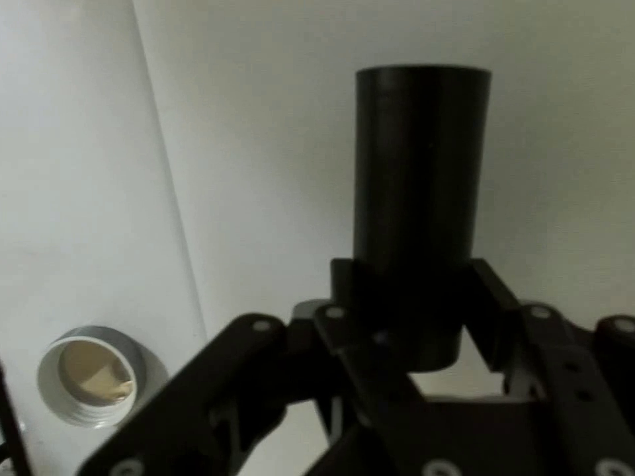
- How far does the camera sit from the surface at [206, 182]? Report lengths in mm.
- About 207 millimetres from the camera.
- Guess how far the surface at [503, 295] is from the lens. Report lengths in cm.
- I'd estimate 13.8 centimetres.
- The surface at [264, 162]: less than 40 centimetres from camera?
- Yes
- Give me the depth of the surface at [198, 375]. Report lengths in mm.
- Its depth is about 100 millimetres.
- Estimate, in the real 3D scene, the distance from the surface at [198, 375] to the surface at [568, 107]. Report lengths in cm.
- Around 18.0 centimetres.
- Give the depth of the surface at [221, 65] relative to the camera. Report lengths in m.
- It's about 0.196 metres away.
